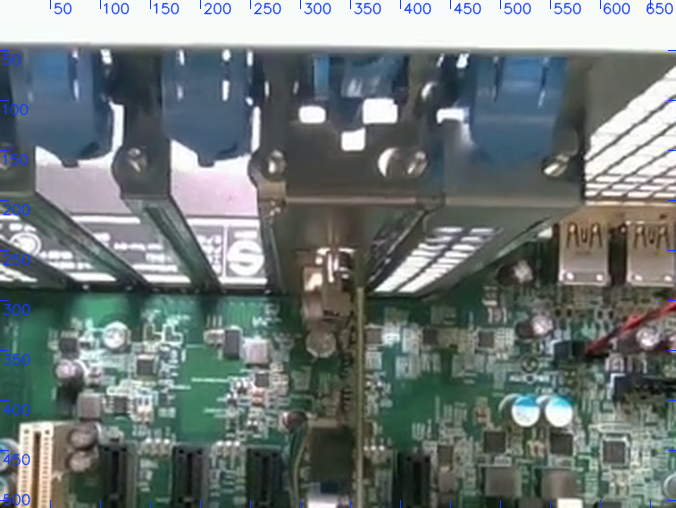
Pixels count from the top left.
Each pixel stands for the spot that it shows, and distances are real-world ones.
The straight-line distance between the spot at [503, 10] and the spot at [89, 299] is 170 mm.
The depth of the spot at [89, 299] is 219 mm.
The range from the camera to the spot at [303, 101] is 117 mm.
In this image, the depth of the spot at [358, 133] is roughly 119 mm.
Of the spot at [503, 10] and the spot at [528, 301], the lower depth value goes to the spot at [503, 10].
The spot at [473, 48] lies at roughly 77 mm from the camera.
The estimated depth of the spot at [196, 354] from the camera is 219 mm.
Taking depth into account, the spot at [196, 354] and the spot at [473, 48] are 159 mm apart.
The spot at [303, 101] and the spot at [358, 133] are 9 mm apart.
